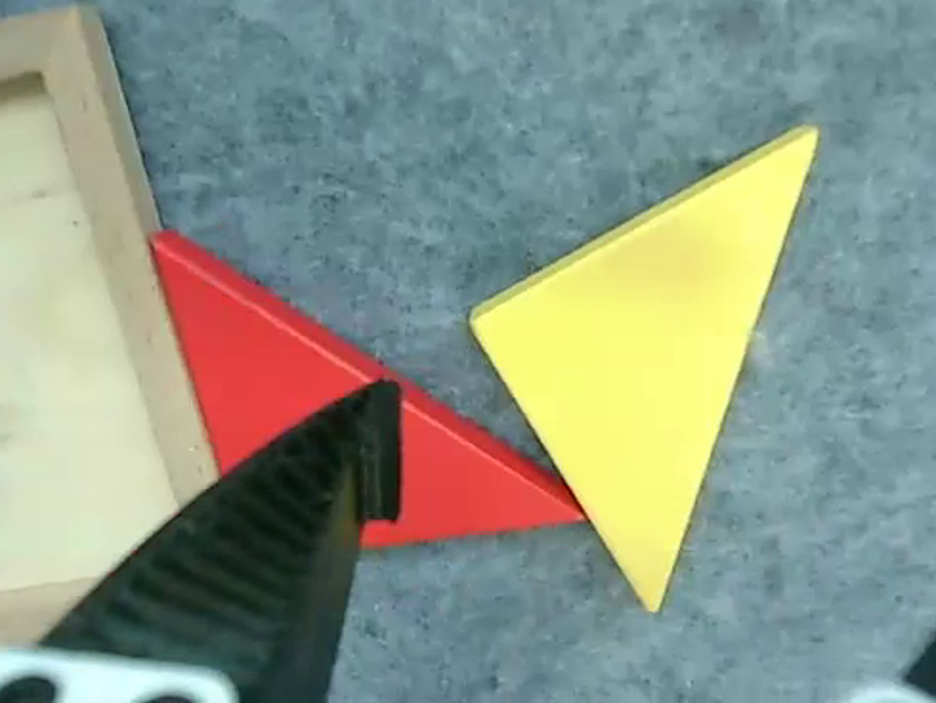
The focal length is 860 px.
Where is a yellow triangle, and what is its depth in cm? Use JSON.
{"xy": [616, 348], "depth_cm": 15.5}
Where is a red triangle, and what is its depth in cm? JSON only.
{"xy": [268, 367], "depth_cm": 16.0}
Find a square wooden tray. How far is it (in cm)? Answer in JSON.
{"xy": [12, 425], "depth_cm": 17.3}
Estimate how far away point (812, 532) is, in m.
0.17
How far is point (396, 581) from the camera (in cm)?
17.8
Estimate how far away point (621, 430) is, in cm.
15.8
